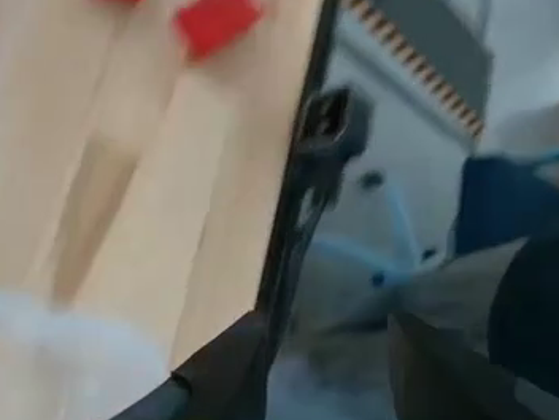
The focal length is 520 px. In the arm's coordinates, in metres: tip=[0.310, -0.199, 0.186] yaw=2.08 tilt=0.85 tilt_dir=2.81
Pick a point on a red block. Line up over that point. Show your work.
Red block: pixel (219, 15)
Where the gripper would land: (57, 339)
Error right in the picture ~ 0.078 m
Error up in the picture ~ 0.204 m
Picture right, in the arm's axes = (cos(yaw), sin(yaw)) = (cos(2.08), sin(2.08)) = (-0.487, 0.873)
Picture up, in the arm's axes = (-sin(yaw), cos(yaw)) = (-0.873, -0.487)
Move = error right * picture right + error up * picture up = 0.078 * (-0.487, 0.873) + 0.204 * (-0.873, -0.487) = (-0.216, -0.031) m
Target = tip + move = (0.310, -0.199) + (-0.216, -0.031) = (0.094, -0.230) m
Distance to move = sqrt((-0.216)**2 + (-0.031)**2) = 0.218 m
Lined up already (within 0.02 m)? 0.218 >= 0.02, so no
